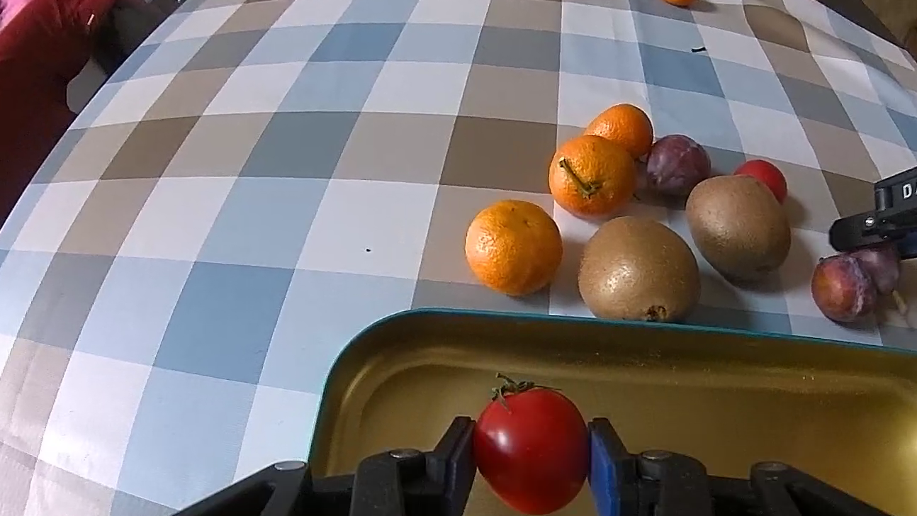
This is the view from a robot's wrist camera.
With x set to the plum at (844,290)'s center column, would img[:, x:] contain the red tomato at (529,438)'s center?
no
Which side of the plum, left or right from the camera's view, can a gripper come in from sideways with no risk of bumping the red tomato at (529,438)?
right
